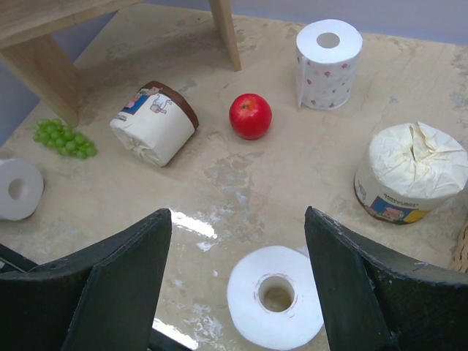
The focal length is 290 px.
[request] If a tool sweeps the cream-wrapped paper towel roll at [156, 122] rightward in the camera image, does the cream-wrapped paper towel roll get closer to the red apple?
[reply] yes
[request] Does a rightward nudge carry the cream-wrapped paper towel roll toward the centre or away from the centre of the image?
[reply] toward the centre
